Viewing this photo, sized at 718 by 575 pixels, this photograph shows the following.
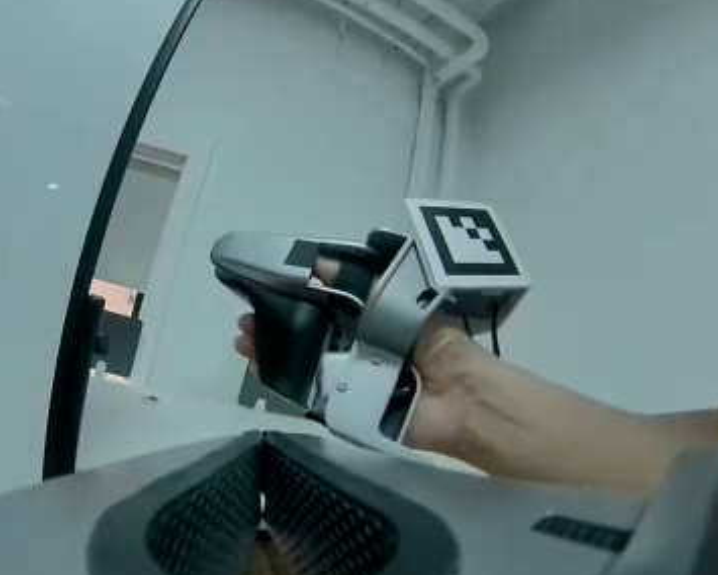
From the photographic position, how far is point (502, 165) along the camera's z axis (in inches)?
65.28

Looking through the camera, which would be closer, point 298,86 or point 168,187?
point 168,187

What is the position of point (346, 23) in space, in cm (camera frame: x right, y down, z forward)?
(3.8, -152.6, 148.2)

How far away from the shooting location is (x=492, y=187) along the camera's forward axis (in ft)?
5.577

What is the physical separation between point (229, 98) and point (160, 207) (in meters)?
0.608

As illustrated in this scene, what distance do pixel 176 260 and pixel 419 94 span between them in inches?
65.16

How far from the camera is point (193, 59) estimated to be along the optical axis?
1.080 meters

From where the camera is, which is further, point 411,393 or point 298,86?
point 298,86

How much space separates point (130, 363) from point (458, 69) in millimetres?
2212

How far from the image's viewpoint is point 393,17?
1.336 meters

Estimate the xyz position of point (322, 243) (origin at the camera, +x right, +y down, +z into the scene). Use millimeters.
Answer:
(-21, -27, 186)

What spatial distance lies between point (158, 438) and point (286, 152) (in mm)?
1249

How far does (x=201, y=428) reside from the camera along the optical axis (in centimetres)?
83.1

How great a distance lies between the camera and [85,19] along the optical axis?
0.613 ft

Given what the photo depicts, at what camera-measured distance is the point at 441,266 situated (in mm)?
171

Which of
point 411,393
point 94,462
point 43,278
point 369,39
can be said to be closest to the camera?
point 411,393

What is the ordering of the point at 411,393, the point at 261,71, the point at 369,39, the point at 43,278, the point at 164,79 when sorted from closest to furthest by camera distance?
the point at 411,393
the point at 43,278
the point at 164,79
the point at 261,71
the point at 369,39

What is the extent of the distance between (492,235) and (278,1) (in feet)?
6.376

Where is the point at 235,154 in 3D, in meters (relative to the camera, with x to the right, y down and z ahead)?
(-0.510, -0.590, 1.188)

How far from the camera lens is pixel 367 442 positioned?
14.5 centimetres

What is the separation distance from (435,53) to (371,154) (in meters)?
0.762

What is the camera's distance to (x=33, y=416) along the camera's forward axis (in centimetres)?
19.8

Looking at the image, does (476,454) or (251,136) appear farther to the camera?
(251,136)
